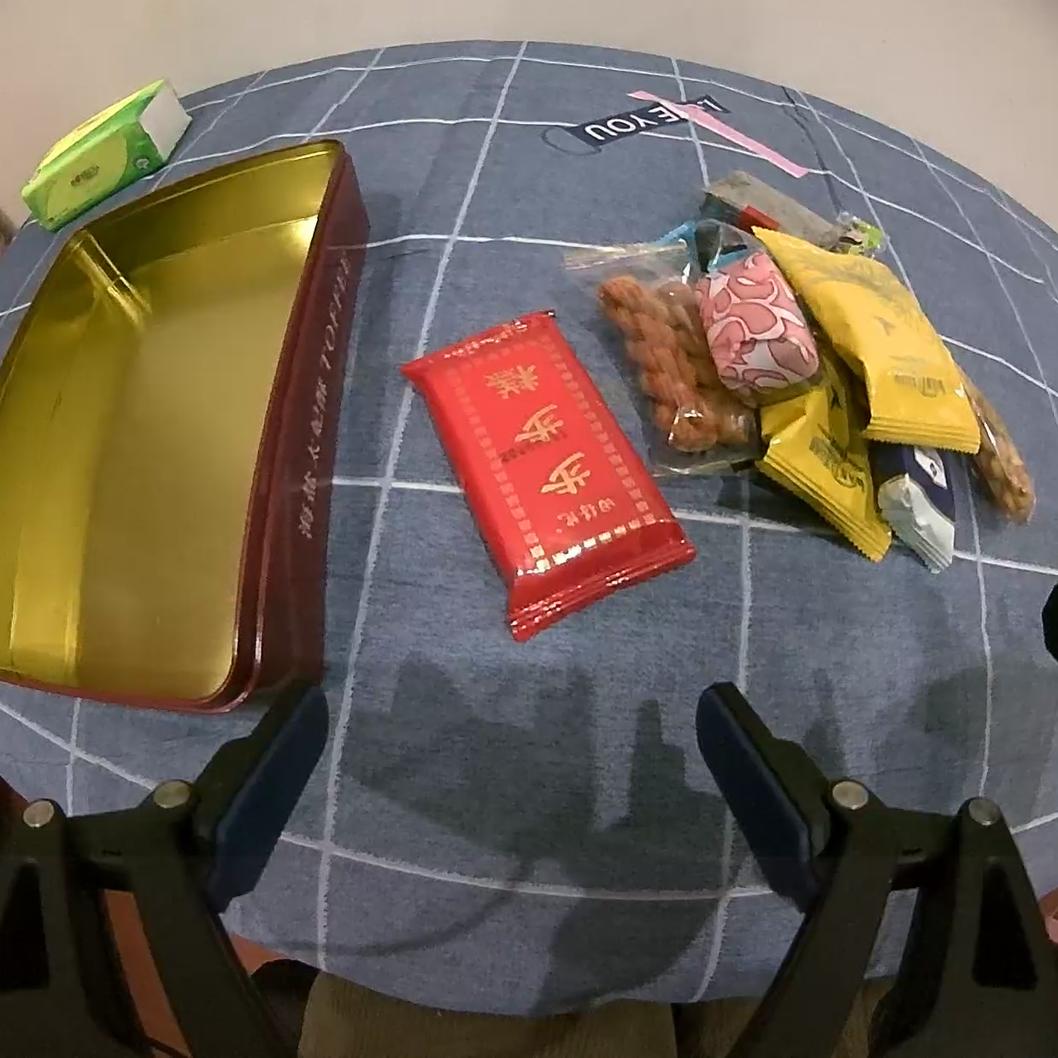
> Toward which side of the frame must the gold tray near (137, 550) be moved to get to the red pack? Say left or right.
right
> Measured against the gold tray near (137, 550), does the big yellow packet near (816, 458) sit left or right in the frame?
right
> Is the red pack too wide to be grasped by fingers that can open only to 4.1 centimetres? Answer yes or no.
yes
